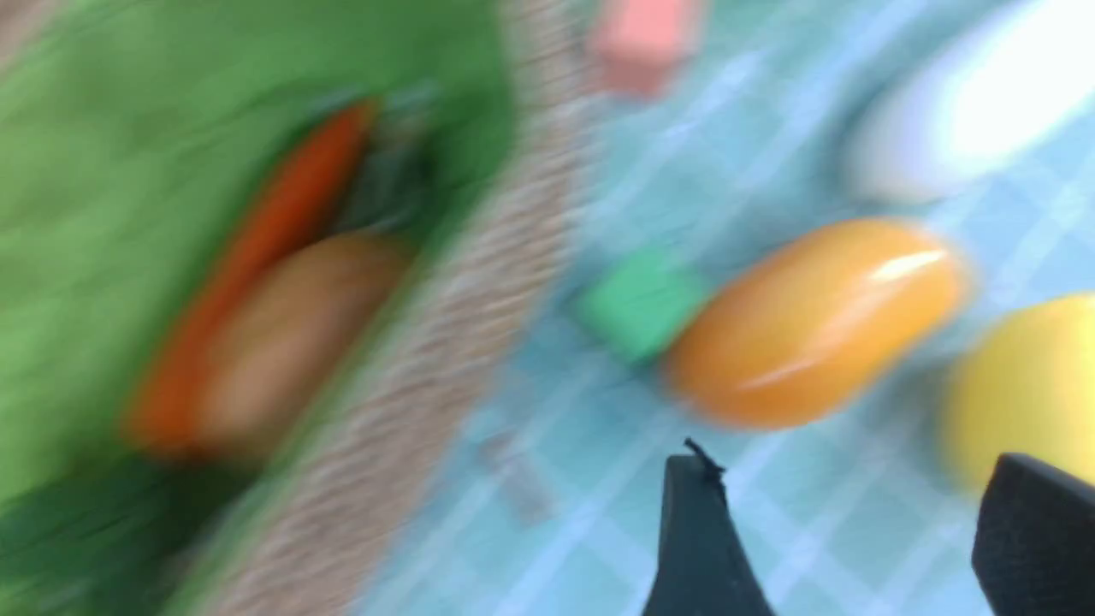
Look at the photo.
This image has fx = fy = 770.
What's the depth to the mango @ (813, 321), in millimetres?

The mango @ (813, 321) sits 274 millimetres from the camera.

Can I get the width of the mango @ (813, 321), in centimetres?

The span of the mango @ (813, 321) from edge to edge is 5.9 centimetres.

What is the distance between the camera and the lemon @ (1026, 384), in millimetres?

The camera is separated from the lemon @ (1026, 384) by 281 millimetres.

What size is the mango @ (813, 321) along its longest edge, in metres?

The longest side of the mango @ (813, 321) is approximately 0.107 metres.

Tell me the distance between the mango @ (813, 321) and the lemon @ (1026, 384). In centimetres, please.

The distance separating the mango @ (813, 321) and the lemon @ (1026, 384) is roughly 8.3 centimetres.

